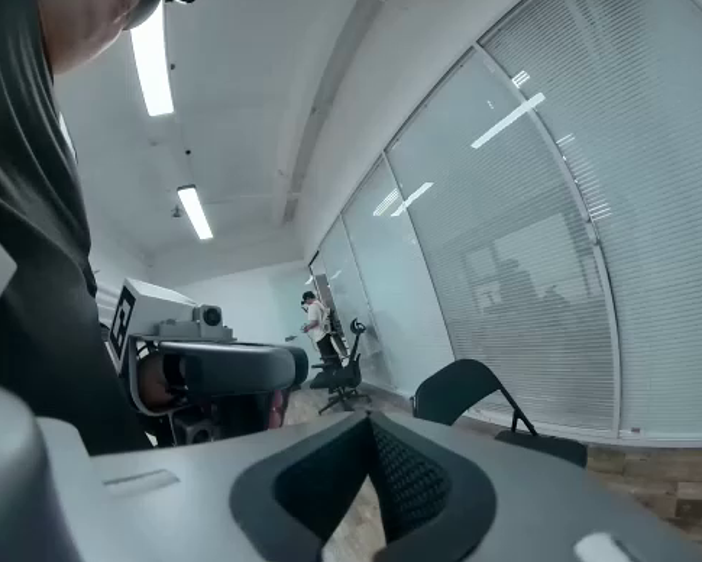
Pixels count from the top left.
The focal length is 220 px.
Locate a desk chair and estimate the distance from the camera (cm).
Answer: (339, 378), 254 cm
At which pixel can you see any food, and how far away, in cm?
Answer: Food not visible
